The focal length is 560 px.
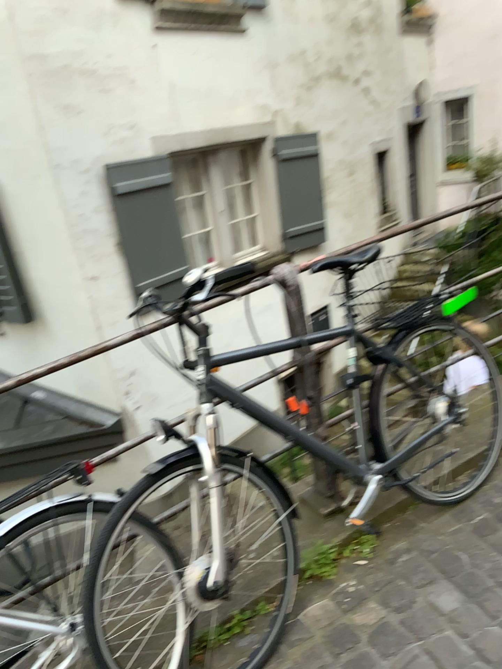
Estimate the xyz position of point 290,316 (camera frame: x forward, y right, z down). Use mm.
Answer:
(1886, 129, -55)

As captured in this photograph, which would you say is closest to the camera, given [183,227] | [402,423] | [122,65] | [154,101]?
[402,423]

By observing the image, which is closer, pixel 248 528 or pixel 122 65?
pixel 248 528

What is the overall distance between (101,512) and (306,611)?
74 cm

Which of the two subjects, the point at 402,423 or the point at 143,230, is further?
the point at 143,230

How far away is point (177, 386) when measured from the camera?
464 centimetres

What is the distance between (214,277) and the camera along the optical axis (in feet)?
4.75

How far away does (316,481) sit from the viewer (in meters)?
2.12

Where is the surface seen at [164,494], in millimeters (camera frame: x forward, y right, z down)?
(1807, -281, 521)

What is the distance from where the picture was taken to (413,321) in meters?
2.04

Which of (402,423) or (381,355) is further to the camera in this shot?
(402,423)

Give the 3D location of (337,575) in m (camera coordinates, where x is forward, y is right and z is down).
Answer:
(1.89, 0.29, 0.82)

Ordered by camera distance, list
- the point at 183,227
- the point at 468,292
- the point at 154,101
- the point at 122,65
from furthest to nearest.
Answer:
the point at 183,227 > the point at 154,101 > the point at 122,65 > the point at 468,292

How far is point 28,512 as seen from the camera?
57.6 inches

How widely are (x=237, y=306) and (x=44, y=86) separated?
2910 mm

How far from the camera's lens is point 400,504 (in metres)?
2.14

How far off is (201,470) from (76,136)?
3.29m

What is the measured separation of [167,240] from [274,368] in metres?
3.20

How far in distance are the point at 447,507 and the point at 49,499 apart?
1416 millimetres

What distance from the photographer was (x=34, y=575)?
1.48m

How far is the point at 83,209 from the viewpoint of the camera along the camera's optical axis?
4.18 m

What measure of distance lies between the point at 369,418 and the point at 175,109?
371 cm

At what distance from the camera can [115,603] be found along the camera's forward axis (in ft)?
5.57
